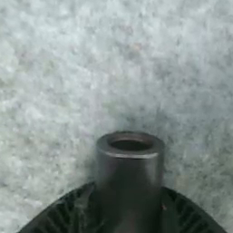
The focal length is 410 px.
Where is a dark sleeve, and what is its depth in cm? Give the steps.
Location: (129, 177)
Opposite edges: (99, 200), (161, 201)
Size in the image = √((161 − 99)² + (201 − 200)²) = 62 px
Physical size ≈ 1.6 cm
Depth = focal length × physical size ÷ size in the image = 410 × 1.6 ÷ 62 = 10.6 cm
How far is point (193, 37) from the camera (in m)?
0.108
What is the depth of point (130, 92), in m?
0.112
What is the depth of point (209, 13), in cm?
10.6
